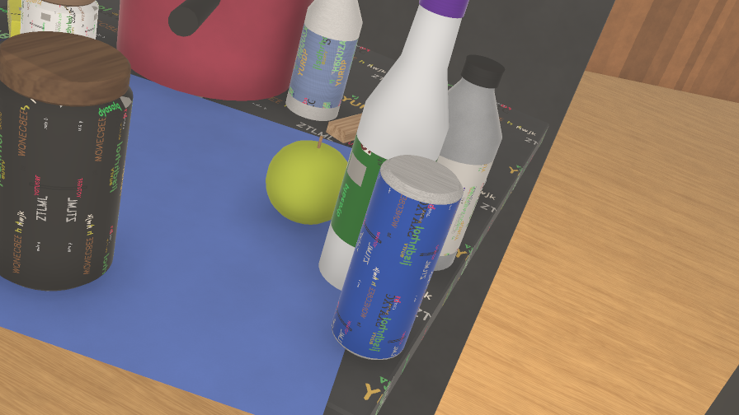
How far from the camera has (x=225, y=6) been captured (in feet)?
2.432

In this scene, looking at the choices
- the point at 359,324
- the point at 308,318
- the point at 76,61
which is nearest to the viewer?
the point at 76,61

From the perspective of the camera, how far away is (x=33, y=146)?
436 millimetres

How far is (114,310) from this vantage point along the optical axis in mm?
499

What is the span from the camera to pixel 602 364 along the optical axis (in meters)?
1.830

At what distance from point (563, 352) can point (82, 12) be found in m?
1.440

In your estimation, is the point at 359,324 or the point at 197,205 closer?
the point at 359,324

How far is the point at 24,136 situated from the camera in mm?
434

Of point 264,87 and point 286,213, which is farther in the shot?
point 264,87

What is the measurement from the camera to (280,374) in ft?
1.607

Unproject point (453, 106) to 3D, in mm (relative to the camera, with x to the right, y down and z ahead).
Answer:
(62, -75, 576)

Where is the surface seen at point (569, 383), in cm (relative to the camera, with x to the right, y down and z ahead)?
(44.5, 39.2, 173.8)

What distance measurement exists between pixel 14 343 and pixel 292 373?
110.0 centimetres

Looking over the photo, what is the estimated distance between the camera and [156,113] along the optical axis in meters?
0.735

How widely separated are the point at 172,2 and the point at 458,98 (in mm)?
324

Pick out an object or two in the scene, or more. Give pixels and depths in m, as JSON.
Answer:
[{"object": "can", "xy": [395, 255], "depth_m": 0.476}, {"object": "bottle", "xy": [396, 125], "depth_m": 0.510}, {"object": "jar", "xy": [61, 157], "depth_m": 0.442}]

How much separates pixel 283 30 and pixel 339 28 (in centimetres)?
6.2

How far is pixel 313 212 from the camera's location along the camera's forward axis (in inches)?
24.06
